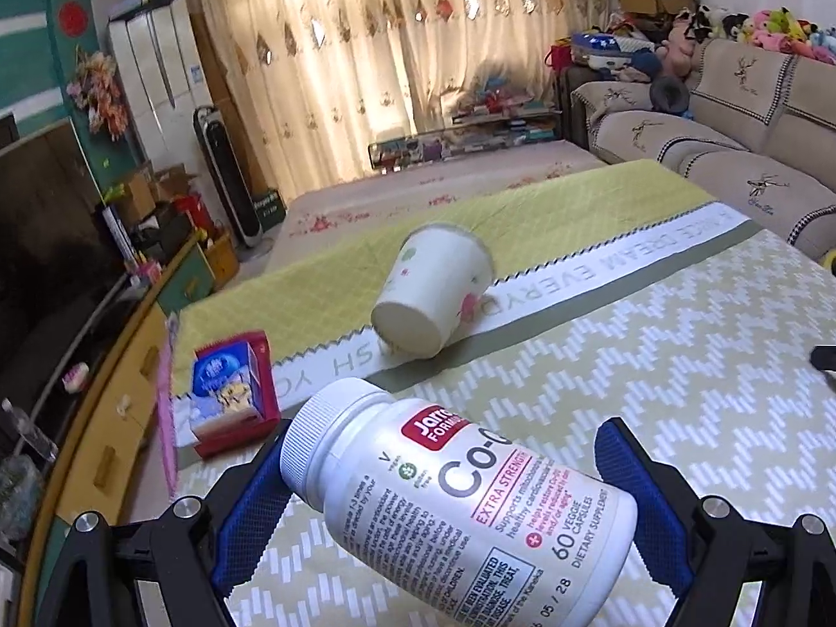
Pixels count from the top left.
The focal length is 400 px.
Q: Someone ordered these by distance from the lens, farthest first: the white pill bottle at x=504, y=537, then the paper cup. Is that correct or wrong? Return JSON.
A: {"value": "wrong"}
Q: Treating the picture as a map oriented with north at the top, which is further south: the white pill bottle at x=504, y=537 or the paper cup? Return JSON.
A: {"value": "the white pill bottle"}
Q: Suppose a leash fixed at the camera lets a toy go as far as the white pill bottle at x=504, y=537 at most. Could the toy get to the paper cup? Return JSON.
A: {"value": "no"}
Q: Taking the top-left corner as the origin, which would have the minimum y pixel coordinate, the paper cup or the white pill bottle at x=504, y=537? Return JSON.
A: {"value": "the paper cup"}
